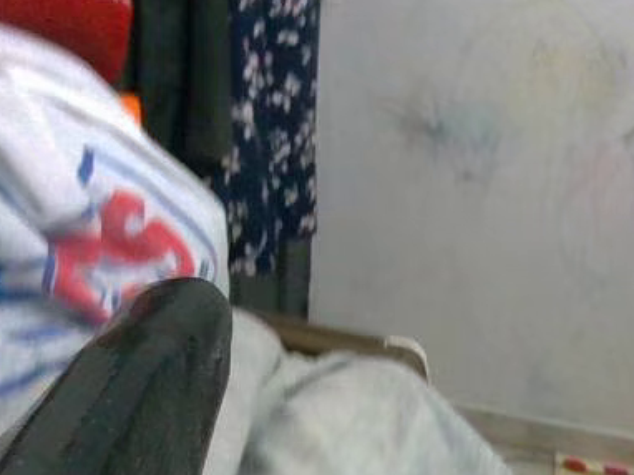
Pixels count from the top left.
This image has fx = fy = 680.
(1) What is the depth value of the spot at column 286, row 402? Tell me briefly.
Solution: 0.312 meters.
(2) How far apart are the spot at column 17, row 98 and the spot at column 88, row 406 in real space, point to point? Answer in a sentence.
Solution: I'd say 0.257 meters.
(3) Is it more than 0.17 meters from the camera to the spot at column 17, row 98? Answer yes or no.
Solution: yes
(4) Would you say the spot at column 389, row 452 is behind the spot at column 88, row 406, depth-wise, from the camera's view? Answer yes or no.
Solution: yes
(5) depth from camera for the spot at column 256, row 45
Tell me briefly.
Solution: Approximately 1.013 meters.
